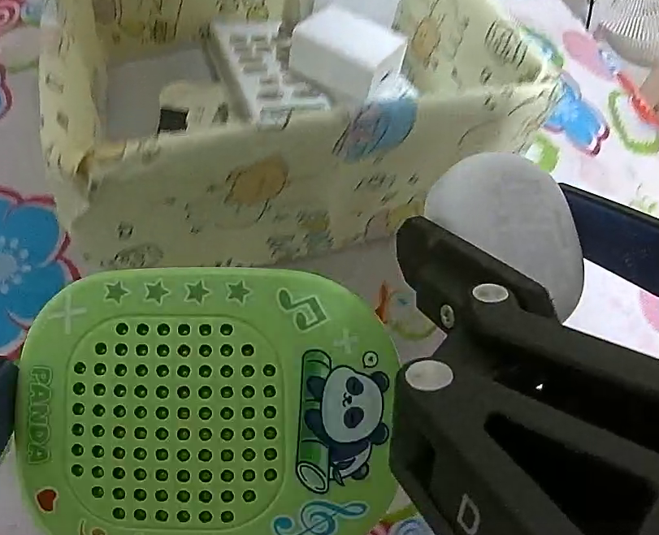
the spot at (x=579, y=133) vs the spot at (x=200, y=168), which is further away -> the spot at (x=579, y=133)
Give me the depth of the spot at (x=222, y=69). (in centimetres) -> 24.6 centimeters
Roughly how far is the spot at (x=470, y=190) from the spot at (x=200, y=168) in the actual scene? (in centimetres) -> 7.5 centimeters
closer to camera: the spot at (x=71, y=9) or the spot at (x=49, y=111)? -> the spot at (x=49, y=111)
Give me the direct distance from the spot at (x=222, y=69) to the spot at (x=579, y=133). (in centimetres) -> 25.1 centimeters
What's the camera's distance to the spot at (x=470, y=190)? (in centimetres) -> 12.9 centimeters
